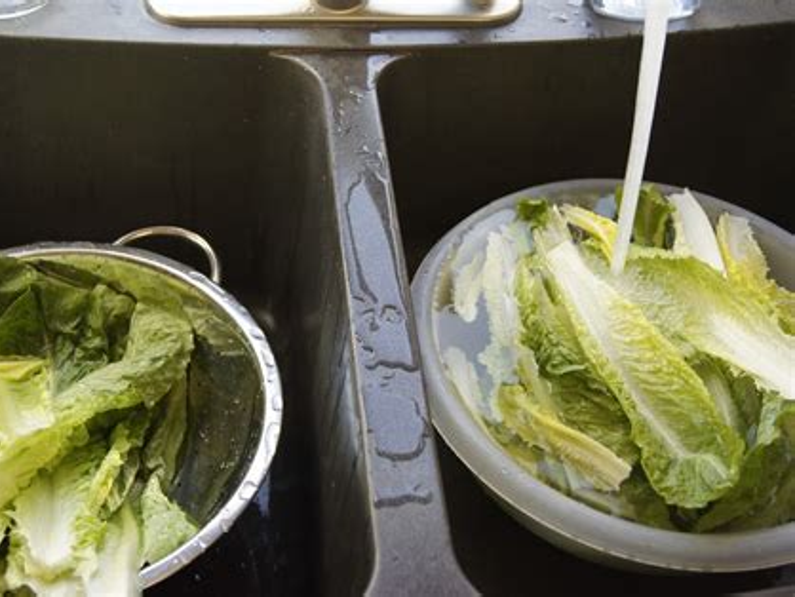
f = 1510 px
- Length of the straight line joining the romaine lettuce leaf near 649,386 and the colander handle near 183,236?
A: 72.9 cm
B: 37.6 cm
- B: 37.6 cm
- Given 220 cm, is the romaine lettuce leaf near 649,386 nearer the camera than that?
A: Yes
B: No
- A: Yes
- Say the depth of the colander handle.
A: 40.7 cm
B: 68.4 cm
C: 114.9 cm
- C: 114.9 cm
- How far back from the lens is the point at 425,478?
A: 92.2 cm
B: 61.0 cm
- A: 92.2 cm
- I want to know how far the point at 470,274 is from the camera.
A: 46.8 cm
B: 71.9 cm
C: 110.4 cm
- C: 110.4 cm
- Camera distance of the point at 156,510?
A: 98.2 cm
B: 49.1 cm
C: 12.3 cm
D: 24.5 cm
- A: 98.2 cm
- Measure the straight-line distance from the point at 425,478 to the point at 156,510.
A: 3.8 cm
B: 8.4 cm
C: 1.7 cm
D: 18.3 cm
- D: 18.3 cm
